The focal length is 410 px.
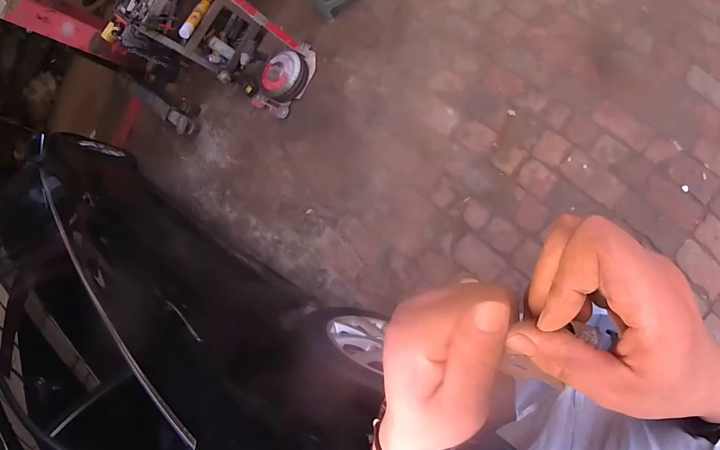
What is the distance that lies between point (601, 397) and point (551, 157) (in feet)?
4.504

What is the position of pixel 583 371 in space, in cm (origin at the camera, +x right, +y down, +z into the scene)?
(8.9, 6.2, 14.1)

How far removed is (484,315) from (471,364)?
26mm

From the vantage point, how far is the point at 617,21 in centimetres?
122.6

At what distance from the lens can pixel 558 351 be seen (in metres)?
0.145

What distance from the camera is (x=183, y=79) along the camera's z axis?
2.412 meters

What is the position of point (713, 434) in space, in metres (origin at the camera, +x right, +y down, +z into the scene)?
(0.214, 0.142, 0.159)

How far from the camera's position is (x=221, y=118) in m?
2.224

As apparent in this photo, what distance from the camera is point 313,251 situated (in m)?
1.813

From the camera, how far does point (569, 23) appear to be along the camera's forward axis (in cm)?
132.9

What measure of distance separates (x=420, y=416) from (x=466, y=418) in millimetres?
22

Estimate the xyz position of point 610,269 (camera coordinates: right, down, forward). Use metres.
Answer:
(0.086, 0.016, 0.121)

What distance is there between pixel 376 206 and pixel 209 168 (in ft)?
3.784

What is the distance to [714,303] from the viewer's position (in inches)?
39.92

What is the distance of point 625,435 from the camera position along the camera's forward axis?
222mm

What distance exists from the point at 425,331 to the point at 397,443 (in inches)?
3.61

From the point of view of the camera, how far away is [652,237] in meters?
1.159
